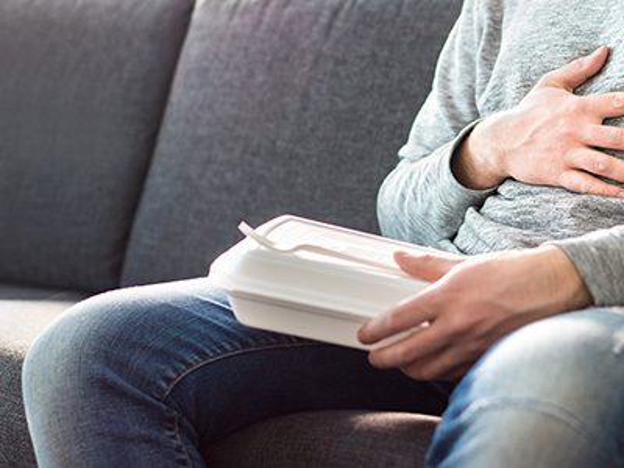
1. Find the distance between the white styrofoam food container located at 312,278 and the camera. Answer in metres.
1.721
